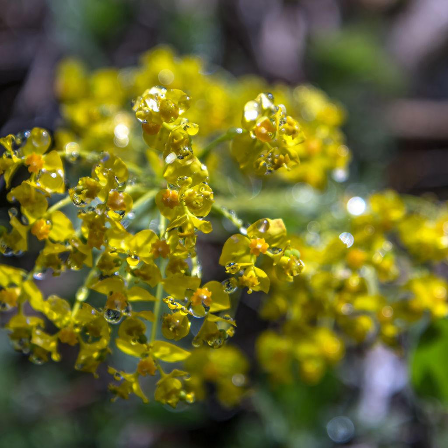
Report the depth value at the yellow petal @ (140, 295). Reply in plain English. Depth: 0.112 m.
